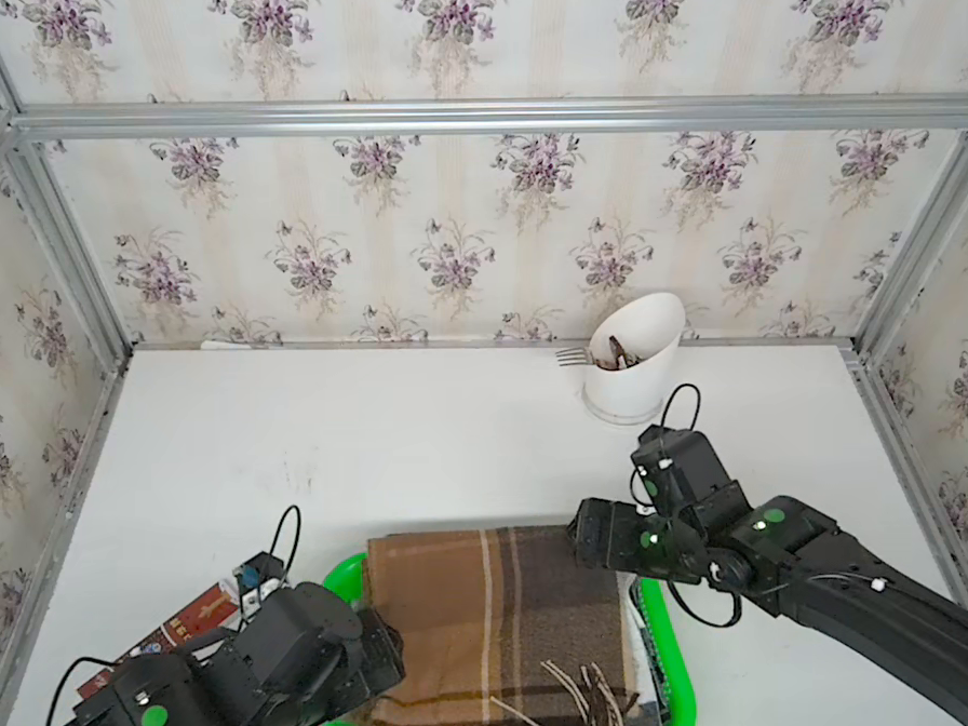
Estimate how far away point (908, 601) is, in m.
0.516
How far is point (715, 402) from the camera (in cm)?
119.9
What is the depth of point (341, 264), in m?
1.168
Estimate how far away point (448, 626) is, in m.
0.823
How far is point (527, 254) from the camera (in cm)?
115.4
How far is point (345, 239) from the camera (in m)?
1.132
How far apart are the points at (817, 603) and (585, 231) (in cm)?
70.9
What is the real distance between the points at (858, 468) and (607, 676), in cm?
54.6
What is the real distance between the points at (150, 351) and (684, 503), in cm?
92.5
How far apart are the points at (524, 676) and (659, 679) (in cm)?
14.5
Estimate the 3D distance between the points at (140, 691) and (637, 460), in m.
0.412
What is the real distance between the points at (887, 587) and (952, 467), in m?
0.690
